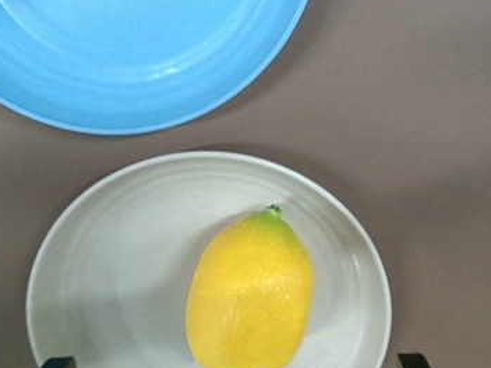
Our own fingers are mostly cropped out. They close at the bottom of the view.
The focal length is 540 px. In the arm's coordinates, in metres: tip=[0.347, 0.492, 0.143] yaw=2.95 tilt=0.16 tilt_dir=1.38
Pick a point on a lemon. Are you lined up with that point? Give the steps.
Lemon: at (253, 279)
Going straight down, the gripper lands at: (249, 232)
Error right in the picture ~ 0.001 m
Error up in the picture ~ -0.016 m
Picture right, in the arm's axes = (cos(yaw), sin(yaw)) = (cos(2.95), sin(2.95)) = (-0.982, 0.190)
Picture up, in the arm's axes = (-sin(yaw), cos(yaw)) = (-0.190, -0.982)
Move = error right * picture right + error up * picture up = 0.001 * (-0.982, 0.190) + (-0.016) * (-0.190, -0.982) = (0.002, 0.016) m
Goal = tip + move = (0.347, 0.492) + (0.002, 0.016) = (0.349, 0.508) m
Length of the move = sqrt(0.002**2 + 0.016**2) = 0.016 m
Lined up (within 0.02 m)? 0.016 < 0.02, so yes
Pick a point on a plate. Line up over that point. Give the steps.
Plate: at (113, 268)
Going straight down, the gripper lands at: (249, 232)
Error right in the picture ~ -0.076 m
Error up in the picture ~ -0.031 m
Picture right, in the arm's axes = (cos(yaw), sin(yaw)) = (cos(2.95), sin(2.95)) = (-0.982, 0.190)
Picture up, in the arm's axes = (-sin(yaw), cos(yaw)) = (-0.190, -0.982)
Move = error right * picture right + error up * picture up = -0.076 * (-0.982, 0.190) + (-0.031) * (-0.190, -0.982) = (0.081, 0.016) m
Goal = tip + move = (0.347, 0.492) + (0.081, 0.016) = (0.428, 0.508) m
Length of the move = sqrt(0.081**2 + 0.016**2) = 0.083 m
Lined up already (within 0.02 m)? 0.083 >= 0.02, so no
